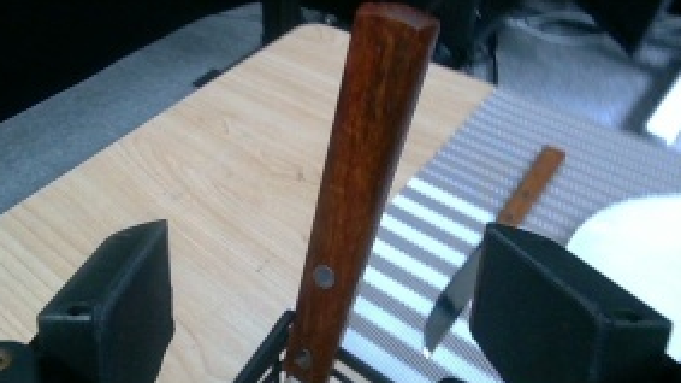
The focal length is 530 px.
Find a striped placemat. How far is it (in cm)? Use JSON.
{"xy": [617, 169], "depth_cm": 38.2}
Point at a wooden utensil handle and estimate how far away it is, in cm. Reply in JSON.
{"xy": [393, 30], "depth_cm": 9.1}
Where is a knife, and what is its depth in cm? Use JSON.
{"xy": [453, 299], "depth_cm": 30.8}
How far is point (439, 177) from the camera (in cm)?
38.1
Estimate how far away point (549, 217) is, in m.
0.35
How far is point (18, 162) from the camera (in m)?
1.35
